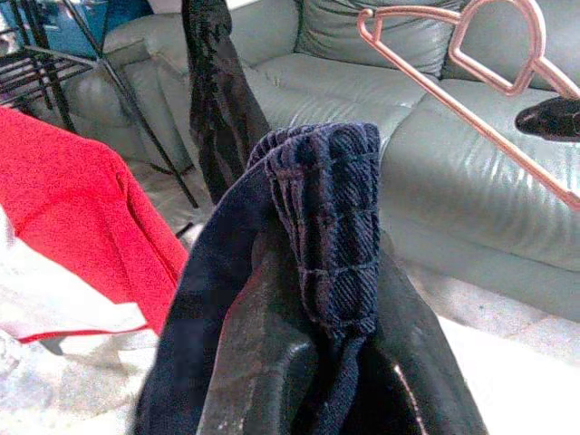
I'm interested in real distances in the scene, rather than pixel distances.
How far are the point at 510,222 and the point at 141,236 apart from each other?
2.108ft

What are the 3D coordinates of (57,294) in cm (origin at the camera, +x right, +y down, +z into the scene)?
(-32.6, 10.9, 50.3)

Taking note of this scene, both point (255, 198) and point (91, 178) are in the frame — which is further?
point (91, 178)

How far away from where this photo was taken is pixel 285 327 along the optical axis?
0.190ft

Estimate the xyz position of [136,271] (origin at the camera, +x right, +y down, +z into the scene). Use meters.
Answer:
(-0.200, 0.070, 0.464)

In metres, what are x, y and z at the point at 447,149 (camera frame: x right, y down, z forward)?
(0.310, -0.136, 0.741)

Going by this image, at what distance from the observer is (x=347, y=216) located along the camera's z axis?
0.197ft

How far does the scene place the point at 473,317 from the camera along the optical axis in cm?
89.2

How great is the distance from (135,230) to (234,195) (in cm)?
37.5

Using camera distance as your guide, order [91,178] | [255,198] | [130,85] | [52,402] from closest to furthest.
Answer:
1. [255,198]
2. [91,178]
3. [52,402]
4. [130,85]

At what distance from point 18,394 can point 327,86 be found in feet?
3.515

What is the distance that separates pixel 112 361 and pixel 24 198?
641mm

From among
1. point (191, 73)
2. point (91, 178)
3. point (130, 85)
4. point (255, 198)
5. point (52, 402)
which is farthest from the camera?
point (130, 85)

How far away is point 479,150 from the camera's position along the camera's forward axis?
0.726 metres

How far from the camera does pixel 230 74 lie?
562mm

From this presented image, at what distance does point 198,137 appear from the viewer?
0.677m

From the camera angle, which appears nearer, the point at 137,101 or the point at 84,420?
the point at 84,420

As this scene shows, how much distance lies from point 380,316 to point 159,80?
45.03 inches

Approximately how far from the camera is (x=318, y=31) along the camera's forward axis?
116.8 centimetres

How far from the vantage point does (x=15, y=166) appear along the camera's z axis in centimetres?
38.0

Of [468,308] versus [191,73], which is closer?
[191,73]

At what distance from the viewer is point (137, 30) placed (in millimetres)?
1024

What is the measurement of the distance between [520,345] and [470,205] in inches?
15.20
